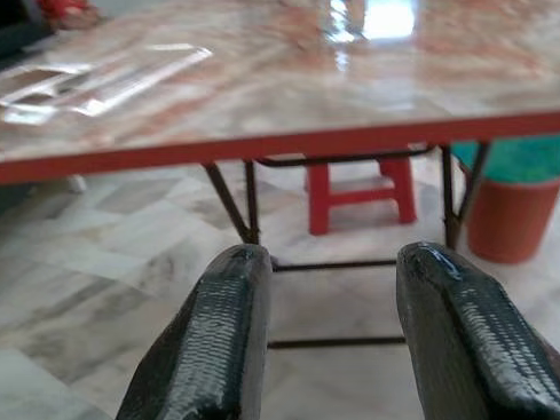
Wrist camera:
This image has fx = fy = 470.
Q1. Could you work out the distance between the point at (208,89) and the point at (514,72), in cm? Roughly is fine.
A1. I'd say 27 cm.

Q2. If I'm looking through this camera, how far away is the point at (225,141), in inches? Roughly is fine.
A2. Roughly 13 in.

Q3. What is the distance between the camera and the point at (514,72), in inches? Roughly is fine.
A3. It's roughly 15 in from the lens.

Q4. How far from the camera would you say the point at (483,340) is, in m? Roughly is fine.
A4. Its depth is about 0.06 m.

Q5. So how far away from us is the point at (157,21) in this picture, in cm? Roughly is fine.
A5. 83 cm from the camera.

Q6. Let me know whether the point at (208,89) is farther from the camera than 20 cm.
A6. yep

